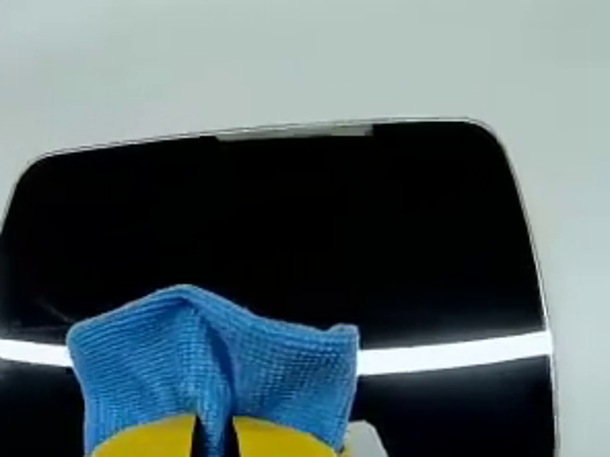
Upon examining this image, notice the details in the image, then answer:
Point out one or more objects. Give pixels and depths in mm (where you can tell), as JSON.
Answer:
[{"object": "blue cleaning cloth", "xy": [219, 363], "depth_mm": 113}, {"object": "dark mirror", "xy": [270, 250]}]

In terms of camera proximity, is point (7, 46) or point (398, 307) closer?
point (398, 307)

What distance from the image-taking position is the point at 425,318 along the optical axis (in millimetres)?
143

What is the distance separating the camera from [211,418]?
0.345 ft

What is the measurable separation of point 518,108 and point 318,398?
0.545 feet

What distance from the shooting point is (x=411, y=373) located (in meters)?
0.135

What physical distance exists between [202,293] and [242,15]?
194mm

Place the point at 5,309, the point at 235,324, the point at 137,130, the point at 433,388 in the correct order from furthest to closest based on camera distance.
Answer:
the point at 137,130 > the point at 5,309 > the point at 433,388 > the point at 235,324

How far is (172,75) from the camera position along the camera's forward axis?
21.8cm

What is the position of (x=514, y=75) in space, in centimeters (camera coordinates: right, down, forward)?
(11.7, -7.8, 20.4)

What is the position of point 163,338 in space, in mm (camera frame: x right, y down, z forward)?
(-40, 32, 117)

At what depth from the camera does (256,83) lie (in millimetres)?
208

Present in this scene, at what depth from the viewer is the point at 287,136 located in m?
0.187

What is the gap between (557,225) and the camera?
16.2 cm

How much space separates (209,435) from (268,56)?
18.7 cm

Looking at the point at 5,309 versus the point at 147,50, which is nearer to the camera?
the point at 5,309

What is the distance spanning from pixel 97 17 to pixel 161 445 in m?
0.296

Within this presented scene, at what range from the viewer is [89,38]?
25.1 centimetres
